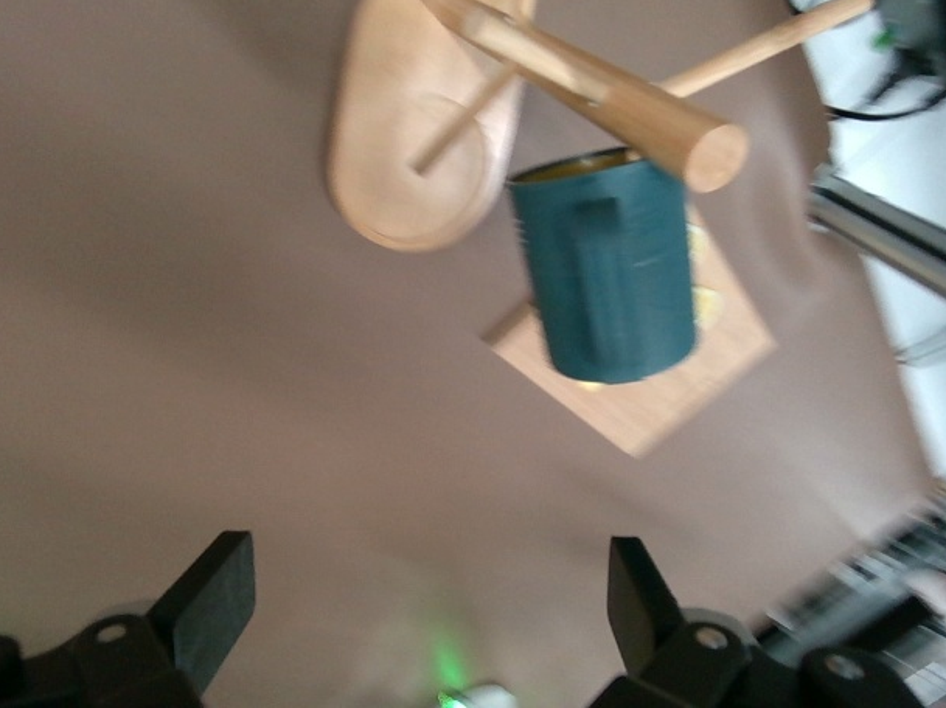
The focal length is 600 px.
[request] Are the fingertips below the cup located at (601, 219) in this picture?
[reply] Yes.
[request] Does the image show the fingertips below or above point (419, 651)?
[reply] Above.
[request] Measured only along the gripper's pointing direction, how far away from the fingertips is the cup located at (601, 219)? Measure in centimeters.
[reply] 7.7cm.
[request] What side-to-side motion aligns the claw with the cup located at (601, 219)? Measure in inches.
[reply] 2.4in right.
